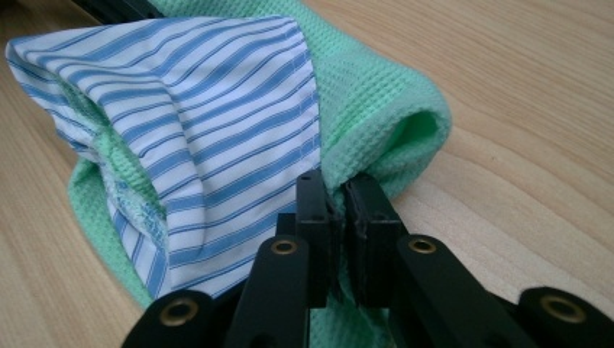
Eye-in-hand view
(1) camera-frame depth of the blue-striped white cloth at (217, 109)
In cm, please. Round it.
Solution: It's 11cm away.
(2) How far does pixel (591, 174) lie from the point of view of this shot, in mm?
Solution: Looks like 119mm.
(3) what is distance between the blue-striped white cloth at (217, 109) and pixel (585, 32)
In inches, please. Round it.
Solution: 7in
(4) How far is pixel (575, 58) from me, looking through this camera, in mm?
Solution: It's roughly 144mm from the lens.
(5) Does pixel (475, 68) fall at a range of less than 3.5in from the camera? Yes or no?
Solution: No
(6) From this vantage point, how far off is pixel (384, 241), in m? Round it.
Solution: The camera is 0.07m from pixel (384, 241).
